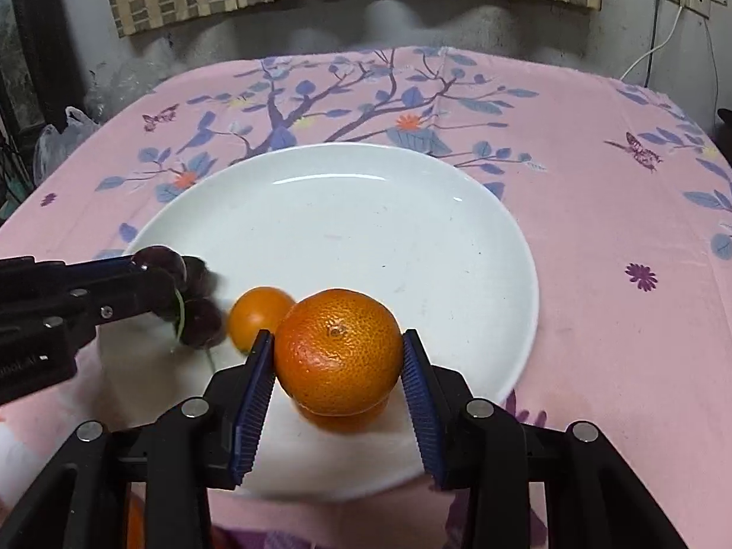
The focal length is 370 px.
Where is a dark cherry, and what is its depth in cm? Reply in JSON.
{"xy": [203, 329], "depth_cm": 18.5}
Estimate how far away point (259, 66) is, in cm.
53.9
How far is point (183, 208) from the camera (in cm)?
26.2
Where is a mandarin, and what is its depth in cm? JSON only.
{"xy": [338, 345], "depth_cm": 10.4}
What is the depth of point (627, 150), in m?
0.290
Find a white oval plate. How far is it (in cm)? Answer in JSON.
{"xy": [397, 227], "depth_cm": 24.6}
